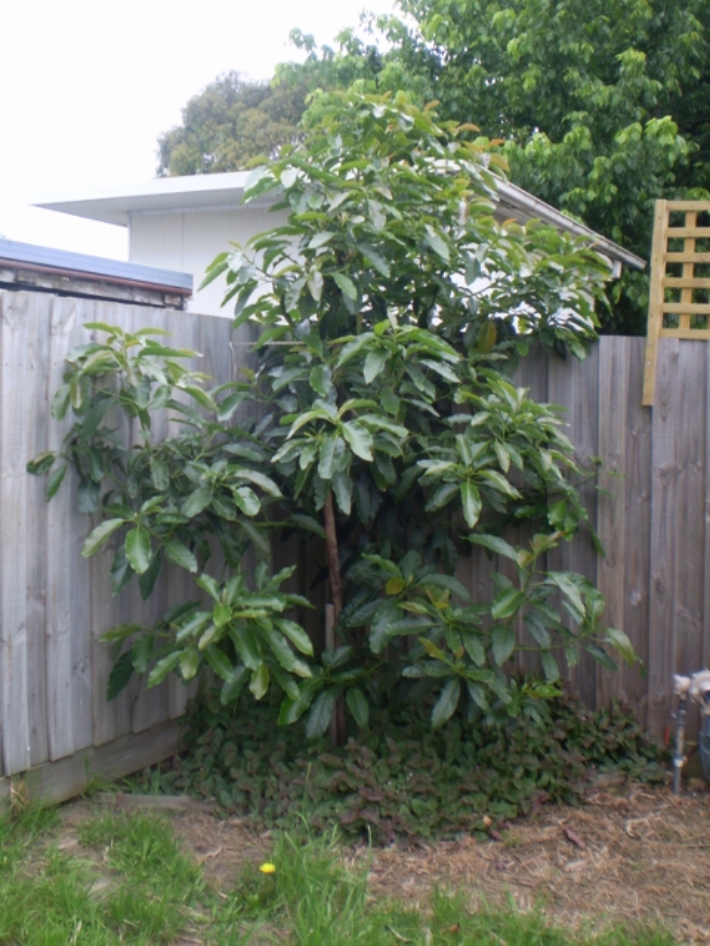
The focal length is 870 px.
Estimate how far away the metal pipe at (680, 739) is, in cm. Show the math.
Opposite edges: (680, 696), (677, 794)
Actual size ~ 36.1 cm
Size in the image = sqrt((680 - 677)**2 + (794 - 696)**2) = 98 px
Distance = focal length * actual size / size in the image = 870 * 36.1 / 98 = 320.5 cm
